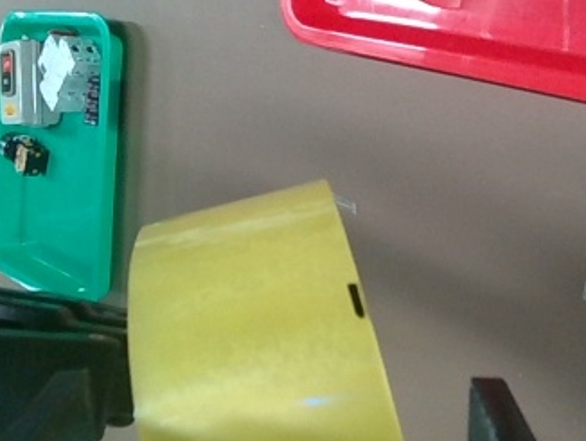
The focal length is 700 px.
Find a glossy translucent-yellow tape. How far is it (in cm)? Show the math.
Position in the image: (266, 418)
Endpoints: (141, 434), (383, 374)
Size in the image = √((383 − 141)² + (434 − 374)²) = 249 px
True size ≈ 5.1 cm
Depth = focal length × true size ÷ size in the image = 700 × 5.1 ÷ 249 = 14.3 cm
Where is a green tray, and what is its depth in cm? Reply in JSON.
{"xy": [51, 222], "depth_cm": 83.7}
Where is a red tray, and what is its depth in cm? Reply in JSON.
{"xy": [527, 22], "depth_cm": 43.9}
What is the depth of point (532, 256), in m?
0.443
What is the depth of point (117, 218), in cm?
75.9
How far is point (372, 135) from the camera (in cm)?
52.5
